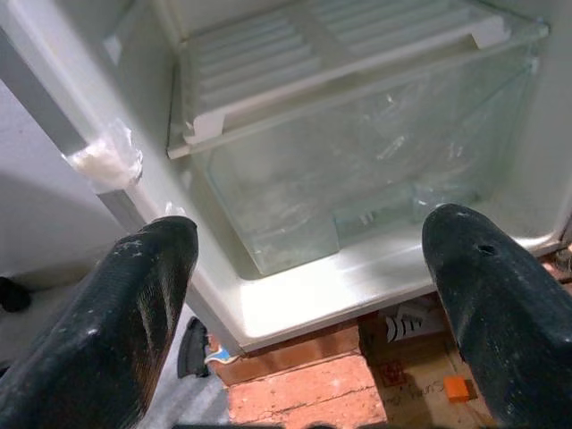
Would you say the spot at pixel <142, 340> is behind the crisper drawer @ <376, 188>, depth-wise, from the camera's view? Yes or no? no
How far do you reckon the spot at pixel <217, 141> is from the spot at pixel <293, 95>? 8.1 cm
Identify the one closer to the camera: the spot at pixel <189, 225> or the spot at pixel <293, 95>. I'd say the spot at pixel <189, 225>.
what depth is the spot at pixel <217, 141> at Estimated at 33.8 cm.
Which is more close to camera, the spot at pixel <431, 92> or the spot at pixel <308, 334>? Closer: the spot at pixel <431, 92>
